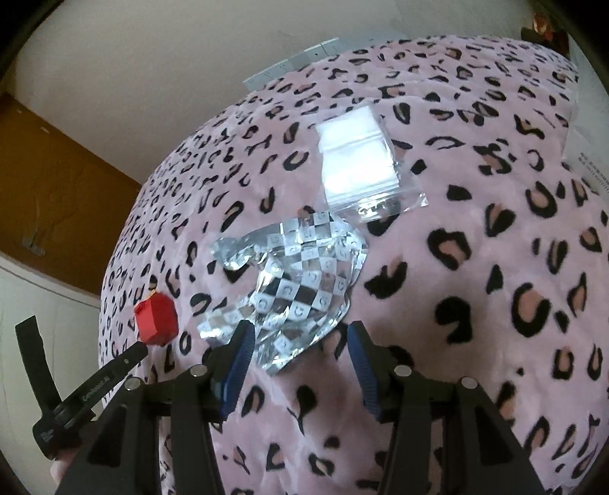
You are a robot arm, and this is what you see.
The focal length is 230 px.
Operator: So how far is the spot at pixel (359, 269) from the spot at pixel (285, 181) (centimetres)? No need to be exact.
Robot: About 12 centimeters.
Operator: Which one is closer to the lens, the spot at pixel (359, 269) or the spot at pixel (410, 345), in this image?
Robot: The spot at pixel (410, 345).
Operator: When you look at this photo, can you tell me which of the two, the spot at pixel (340, 363) or the spot at pixel (321, 195), is positioned farther away from the camera that took it?
Robot: The spot at pixel (321, 195).
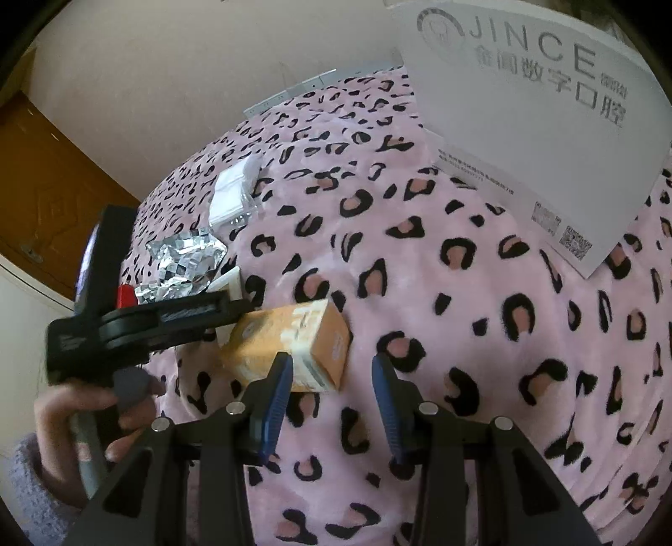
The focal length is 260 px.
Operator: So how far is the spot at pixel (417, 379) from the spot at pixel (342, 432) (centimetres)? No need to be exact.
Robot: About 6 centimeters.
Operator: Which one is closer to the lens, the spot at pixel (434, 483) or the spot at pixel (189, 201), in this image?
Robot: The spot at pixel (434, 483).
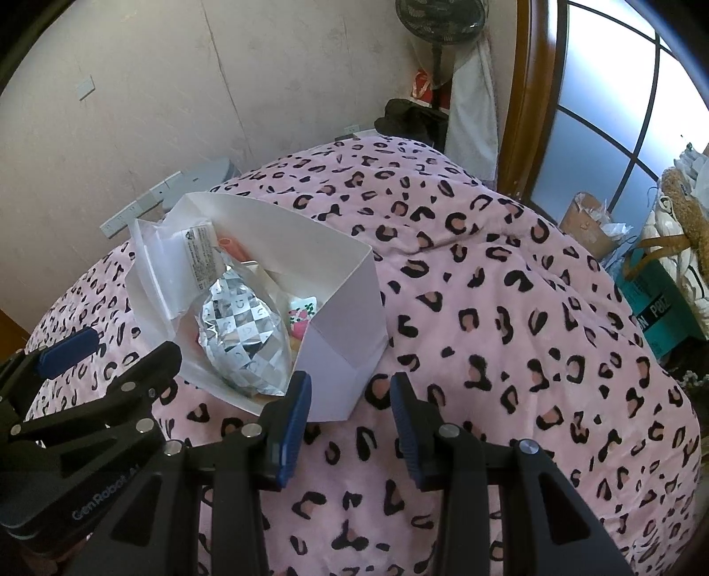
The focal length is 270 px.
Operator: So how far is the spot at pixel (334, 442) from the spot at pixel (354, 72) (centimetres)? No need to be exact.
Robot: About 134 centimeters.
Operator: Which one is closer to the lens, the spot at pixel (457, 274) or the spot at pixel (242, 84), in this image?
Robot: The spot at pixel (457, 274).
